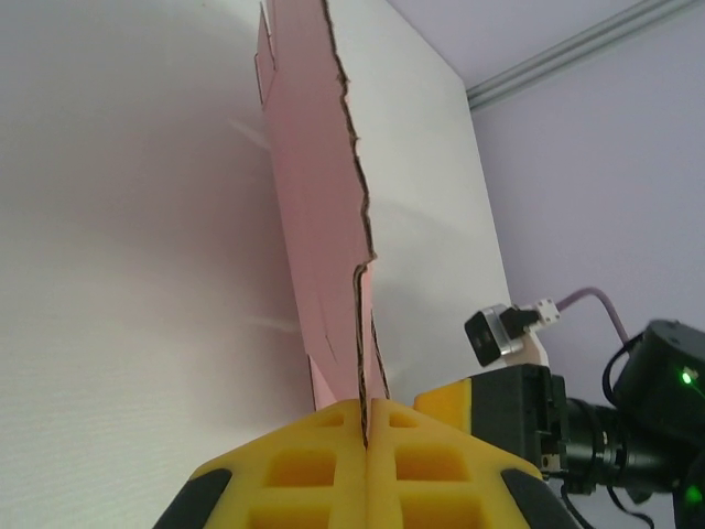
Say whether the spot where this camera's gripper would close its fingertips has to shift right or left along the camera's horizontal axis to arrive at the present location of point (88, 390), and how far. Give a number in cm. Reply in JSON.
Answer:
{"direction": "left", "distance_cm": 12.3}

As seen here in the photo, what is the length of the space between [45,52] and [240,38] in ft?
0.511

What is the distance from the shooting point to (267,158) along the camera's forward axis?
0.333 metres

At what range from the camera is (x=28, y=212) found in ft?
0.646

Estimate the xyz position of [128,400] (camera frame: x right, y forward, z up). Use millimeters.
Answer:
(-109, 212, -67)

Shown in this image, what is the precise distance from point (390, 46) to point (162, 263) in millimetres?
466

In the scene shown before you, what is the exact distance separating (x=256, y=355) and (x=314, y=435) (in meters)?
0.215

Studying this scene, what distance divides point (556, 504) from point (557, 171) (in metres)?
0.782

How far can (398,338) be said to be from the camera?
41.7 cm

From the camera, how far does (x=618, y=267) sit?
0.665 m

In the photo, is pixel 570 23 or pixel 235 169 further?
pixel 570 23

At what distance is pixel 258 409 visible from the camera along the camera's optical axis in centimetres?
27.2

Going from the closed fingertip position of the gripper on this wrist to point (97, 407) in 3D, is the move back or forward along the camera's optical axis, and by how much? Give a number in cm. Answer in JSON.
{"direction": "forward", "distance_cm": 10.8}

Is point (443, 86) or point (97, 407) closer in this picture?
point (97, 407)

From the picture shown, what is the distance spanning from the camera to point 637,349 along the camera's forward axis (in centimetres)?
26.8

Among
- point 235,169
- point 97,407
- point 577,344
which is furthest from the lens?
point 577,344

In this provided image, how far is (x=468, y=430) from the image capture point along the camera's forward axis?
238 mm

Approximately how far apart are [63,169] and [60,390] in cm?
10.7

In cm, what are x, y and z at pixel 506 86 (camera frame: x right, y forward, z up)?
(29.1, 79.6, 33.0)

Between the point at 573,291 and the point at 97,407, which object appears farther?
the point at 573,291

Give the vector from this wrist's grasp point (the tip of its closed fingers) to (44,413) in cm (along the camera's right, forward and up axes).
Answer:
(-13.3, 9.1, -3.0)

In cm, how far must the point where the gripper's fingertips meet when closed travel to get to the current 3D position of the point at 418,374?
35.0

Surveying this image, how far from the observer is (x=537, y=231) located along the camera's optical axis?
0.742m

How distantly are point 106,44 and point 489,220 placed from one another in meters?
0.612

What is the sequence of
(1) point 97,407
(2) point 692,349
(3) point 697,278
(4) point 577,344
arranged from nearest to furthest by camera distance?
(1) point 97,407 → (2) point 692,349 → (3) point 697,278 → (4) point 577,344

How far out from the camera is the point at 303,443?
0.235 ft

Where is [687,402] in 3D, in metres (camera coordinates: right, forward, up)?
(0.196, 0.248, -0.080)
